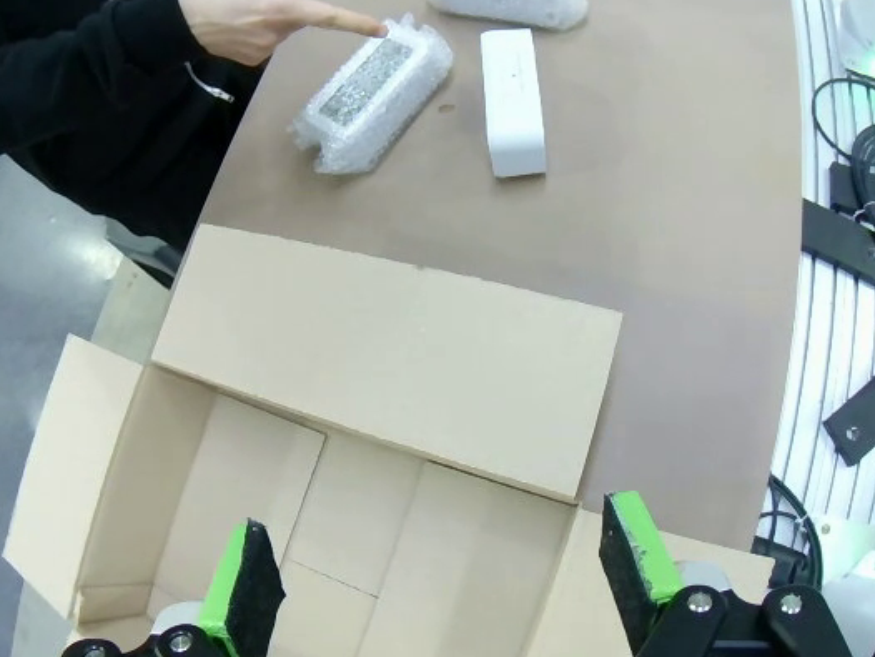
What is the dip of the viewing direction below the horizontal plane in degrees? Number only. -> 69
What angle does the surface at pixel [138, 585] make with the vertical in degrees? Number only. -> 4
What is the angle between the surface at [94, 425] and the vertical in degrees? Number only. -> 86
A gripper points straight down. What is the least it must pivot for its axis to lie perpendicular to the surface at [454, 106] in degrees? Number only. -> 0
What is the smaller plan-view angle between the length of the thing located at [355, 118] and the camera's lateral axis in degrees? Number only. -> 48
